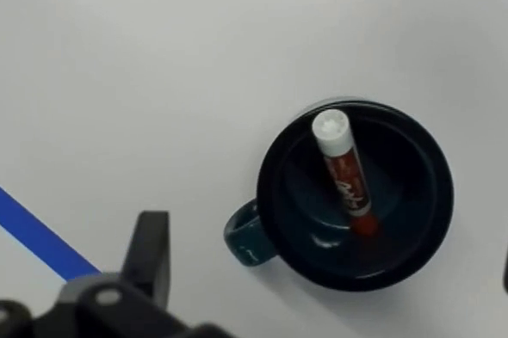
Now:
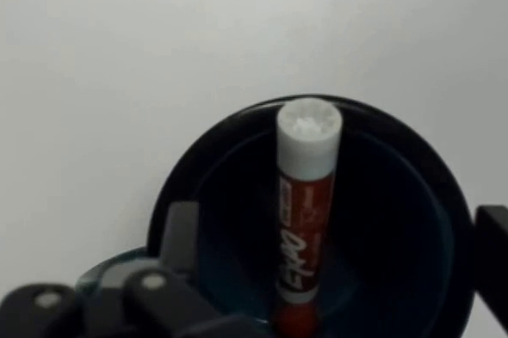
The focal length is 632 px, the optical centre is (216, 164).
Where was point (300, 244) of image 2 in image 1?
[348, 186]
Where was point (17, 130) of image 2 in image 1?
[162, 141]
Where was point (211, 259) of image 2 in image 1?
[300, 199]
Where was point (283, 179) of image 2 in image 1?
[324, 156]
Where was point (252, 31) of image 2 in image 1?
[295, 38]
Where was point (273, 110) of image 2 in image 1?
[310, 118]
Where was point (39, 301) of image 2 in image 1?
on the gripper
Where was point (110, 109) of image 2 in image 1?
[215, 113]
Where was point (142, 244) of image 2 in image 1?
[257, 193]
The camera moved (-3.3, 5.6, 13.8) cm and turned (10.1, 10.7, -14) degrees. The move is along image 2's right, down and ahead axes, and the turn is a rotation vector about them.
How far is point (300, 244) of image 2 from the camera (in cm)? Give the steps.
In image 1: (348, 186)
Lens distortion: small
Corrected for the turn = (348, 186) rotated by (-10.1, -10.7, 14) degrees = (208, 314)
Disparity in x = 208 - 300 = -92 px
Pixels from centre = 208 - 216 = -8 px
Depth = (focal length * move right - pixels from centre * move ahead) / disparity = (632 * (-3.3) - (-8) * 13.8) / (-92) = (-2085.6 - (-110.4)) / (-92) = -1975.2 / (-92) = 21.5 cm
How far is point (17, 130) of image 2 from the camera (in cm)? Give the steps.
In image 1: (162, 141)
Lens distortion: small
Corrected for the turn = (162, 141) rotated by (-10.1, -10.7, 14) degrees = (33, 225)
Disparity in y = 225 - 130 = 95 px
Pixels from centre = 225 - 164 = 61 px
Depth = (focal length * move down - pixels from centre * move ahead) / disparity = (632 * 5.6 - 61 * 13.8) / 95 = (3539.2 - 841.8) / 95 = 2697.4 / 95 = 28.4 cm
